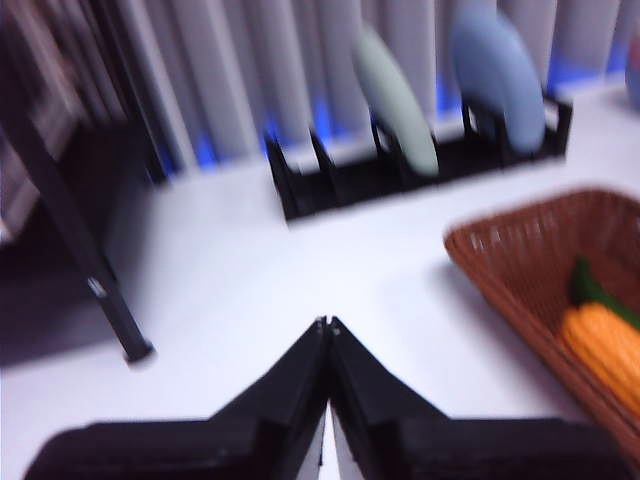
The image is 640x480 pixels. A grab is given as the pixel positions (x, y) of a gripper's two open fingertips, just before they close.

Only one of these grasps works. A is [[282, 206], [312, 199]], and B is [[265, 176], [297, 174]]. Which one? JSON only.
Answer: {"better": "B", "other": "misses"}

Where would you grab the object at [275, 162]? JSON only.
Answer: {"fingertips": [[264, 175], [297, 171]]}

